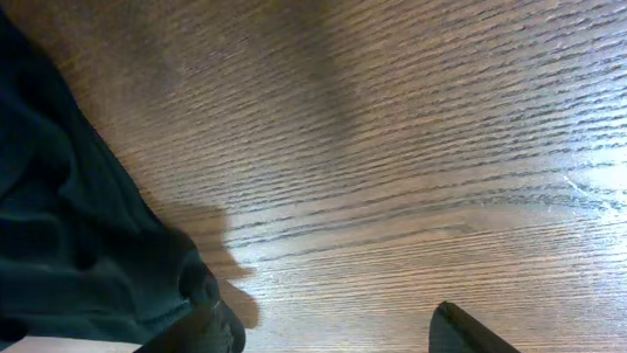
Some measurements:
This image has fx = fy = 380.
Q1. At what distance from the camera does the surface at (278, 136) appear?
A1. 13.6 centimetres.

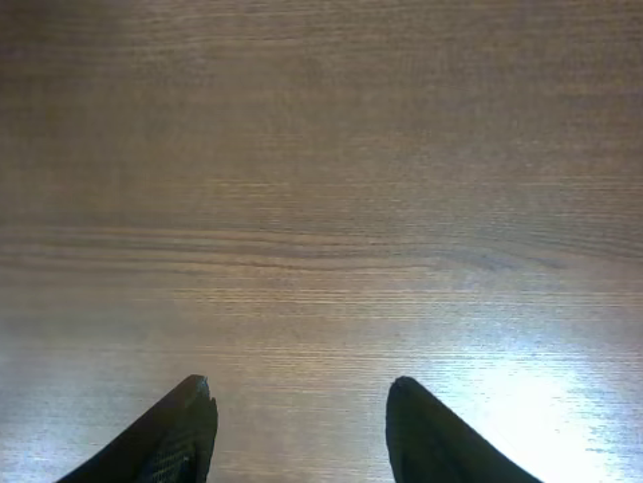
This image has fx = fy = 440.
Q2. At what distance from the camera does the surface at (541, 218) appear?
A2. 35.2 centimetres.

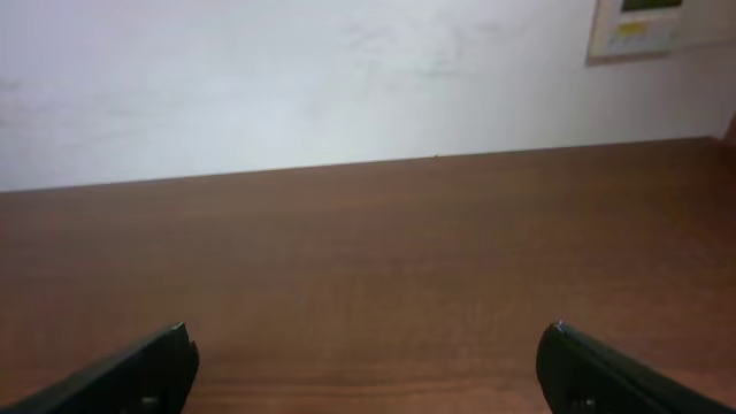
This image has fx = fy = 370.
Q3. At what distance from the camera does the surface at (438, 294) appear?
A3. 34.6 centimetres.

